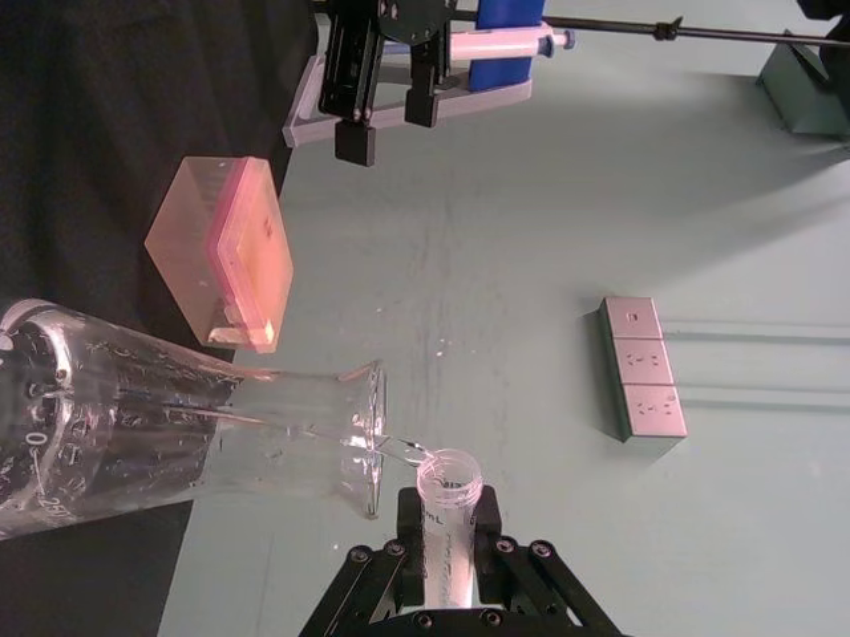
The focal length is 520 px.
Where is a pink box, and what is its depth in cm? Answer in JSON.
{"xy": [217, 246], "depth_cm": 29.7}
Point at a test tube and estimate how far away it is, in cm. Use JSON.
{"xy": [449, 483], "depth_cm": 14.8}
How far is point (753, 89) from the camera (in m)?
1.305
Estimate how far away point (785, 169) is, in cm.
114.2
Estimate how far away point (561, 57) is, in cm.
134.8
